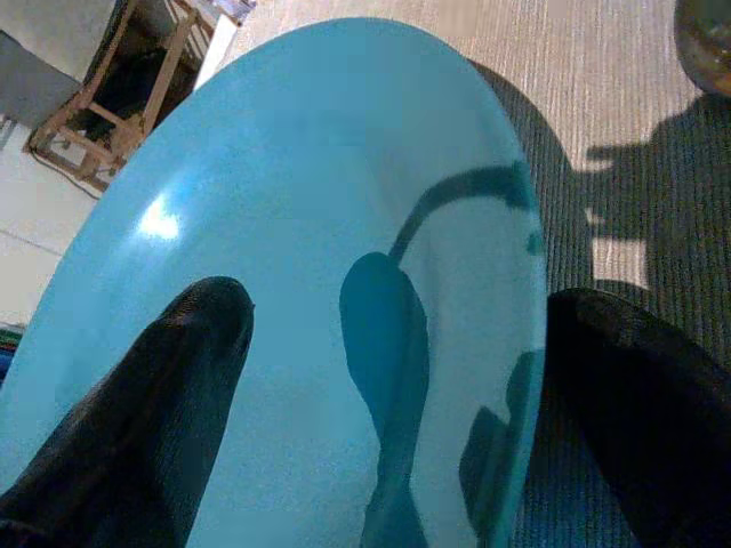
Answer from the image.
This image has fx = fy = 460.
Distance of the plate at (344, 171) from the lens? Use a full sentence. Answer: The distance from the camera to the plate at (344, 171) is 14.7 cm.
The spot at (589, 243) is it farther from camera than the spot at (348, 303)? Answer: no
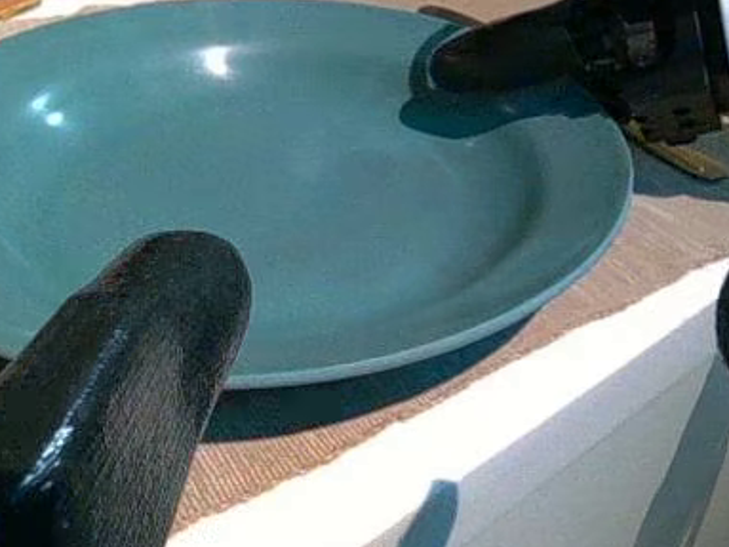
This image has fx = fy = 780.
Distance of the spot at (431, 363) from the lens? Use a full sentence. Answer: The distance from the camera to the spot at (431, 363) is 20.8 cm.
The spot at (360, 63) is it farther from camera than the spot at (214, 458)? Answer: yes
